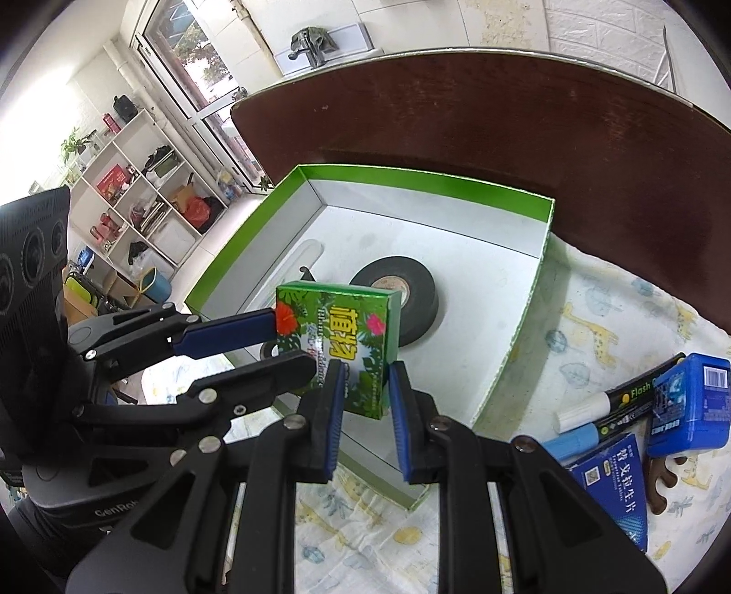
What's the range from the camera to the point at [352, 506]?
16.0 cm.
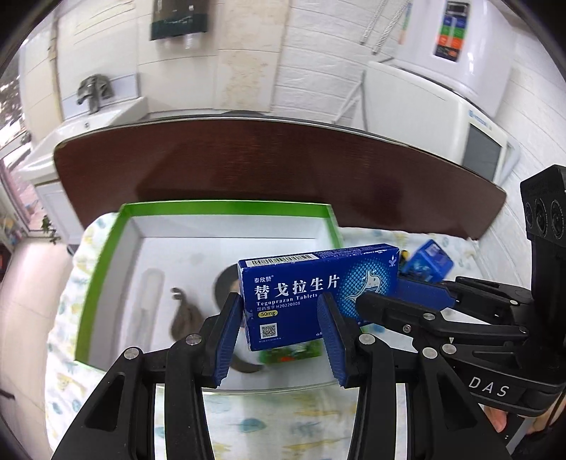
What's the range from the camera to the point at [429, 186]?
26.1 cm.
